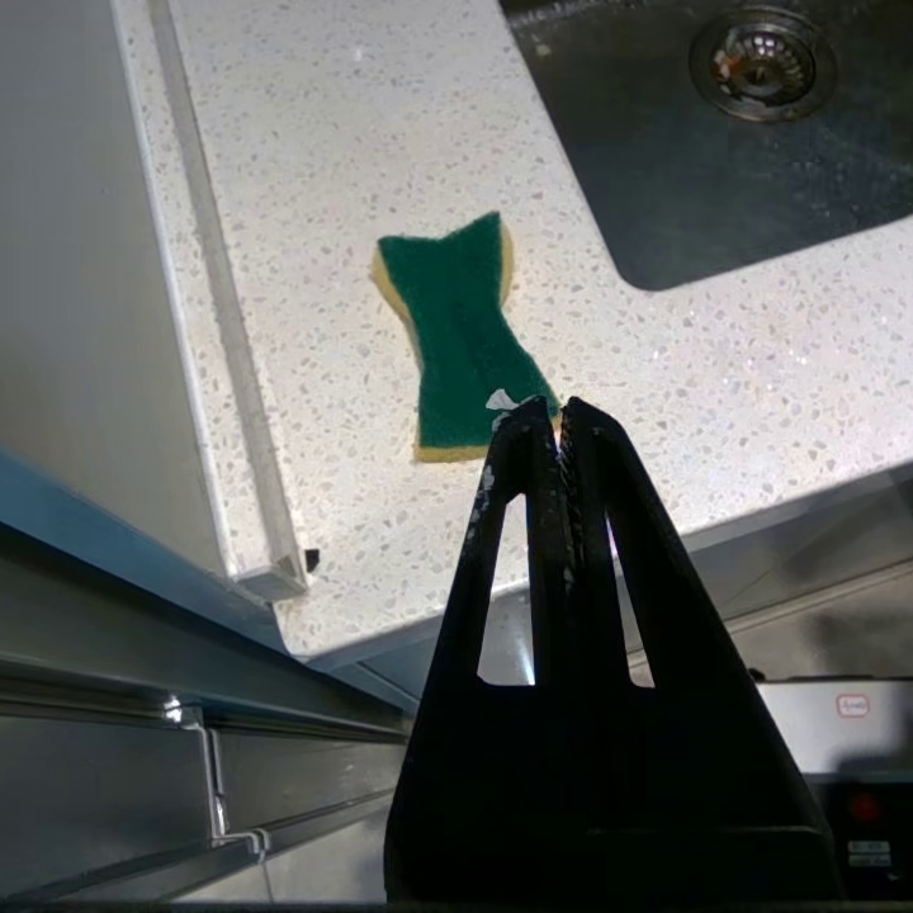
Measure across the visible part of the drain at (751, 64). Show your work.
Real size: about 11.7 cm
Endpoints: (690, 64), (835, 64)
Size in the image = 835 - 690 = 145 px
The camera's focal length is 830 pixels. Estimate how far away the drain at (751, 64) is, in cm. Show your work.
Depth = focal length * real size / size in the image = 830 * 11.7 / 145 = 67.0 cm
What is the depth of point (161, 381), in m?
0.26
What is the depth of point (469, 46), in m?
0.39
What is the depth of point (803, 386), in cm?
32.1
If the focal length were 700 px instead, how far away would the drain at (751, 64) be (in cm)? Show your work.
Depth = focal length * real size / size in the image = 700 * 11.7 / 145 = 56.5 cm
